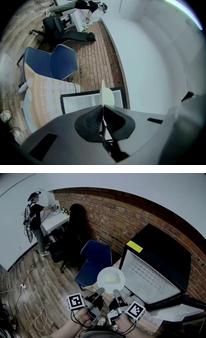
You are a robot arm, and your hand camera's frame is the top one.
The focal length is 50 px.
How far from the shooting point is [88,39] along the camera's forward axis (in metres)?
0.716

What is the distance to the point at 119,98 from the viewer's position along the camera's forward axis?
29.4 cm

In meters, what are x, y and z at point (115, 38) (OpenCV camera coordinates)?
(0.223, -0.801, 0.687)

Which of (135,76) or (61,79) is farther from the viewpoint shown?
(135,76)

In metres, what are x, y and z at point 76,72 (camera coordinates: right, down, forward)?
(-0.431, -0.155, 0.729)

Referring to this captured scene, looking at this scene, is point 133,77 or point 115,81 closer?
point 133,77

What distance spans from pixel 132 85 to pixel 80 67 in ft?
2.683

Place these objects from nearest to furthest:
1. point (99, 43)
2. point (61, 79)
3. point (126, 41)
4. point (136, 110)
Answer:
point (61, 79)
point (136, 110)
point (126, 41)
point (99, 43)

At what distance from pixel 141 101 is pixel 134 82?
0.294 metres

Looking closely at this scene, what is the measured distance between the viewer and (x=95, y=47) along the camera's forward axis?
0.801 metres

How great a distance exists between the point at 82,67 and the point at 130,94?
80.3cm

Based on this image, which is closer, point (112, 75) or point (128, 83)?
point (128, 83)

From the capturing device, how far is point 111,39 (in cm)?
73.8

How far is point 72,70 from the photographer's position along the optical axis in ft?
1.714

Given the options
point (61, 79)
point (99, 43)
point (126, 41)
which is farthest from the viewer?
point (99, 43)

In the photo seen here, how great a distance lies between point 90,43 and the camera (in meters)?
0.811

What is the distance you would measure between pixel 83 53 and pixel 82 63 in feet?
0.696

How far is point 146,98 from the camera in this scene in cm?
56.3

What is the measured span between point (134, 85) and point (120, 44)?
693 millimetres

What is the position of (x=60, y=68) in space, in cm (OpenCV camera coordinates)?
(-49.4, -16.4, 45.7)

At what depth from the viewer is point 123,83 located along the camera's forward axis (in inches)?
28.33

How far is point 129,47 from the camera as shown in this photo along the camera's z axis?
663 mm

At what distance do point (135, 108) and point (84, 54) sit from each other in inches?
46.00
